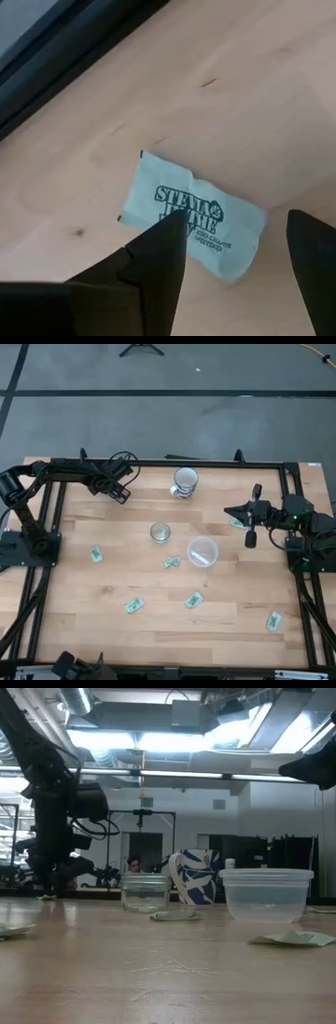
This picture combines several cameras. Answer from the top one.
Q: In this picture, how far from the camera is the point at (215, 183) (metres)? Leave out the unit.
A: 0.116
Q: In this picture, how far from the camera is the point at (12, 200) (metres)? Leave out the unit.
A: 0.156
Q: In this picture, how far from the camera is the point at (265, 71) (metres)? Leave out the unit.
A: 0.109
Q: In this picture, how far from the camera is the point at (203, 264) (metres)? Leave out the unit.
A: 0.117
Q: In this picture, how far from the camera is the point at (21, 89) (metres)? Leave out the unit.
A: 0.140
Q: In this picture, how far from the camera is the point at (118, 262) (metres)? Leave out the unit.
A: 0.068
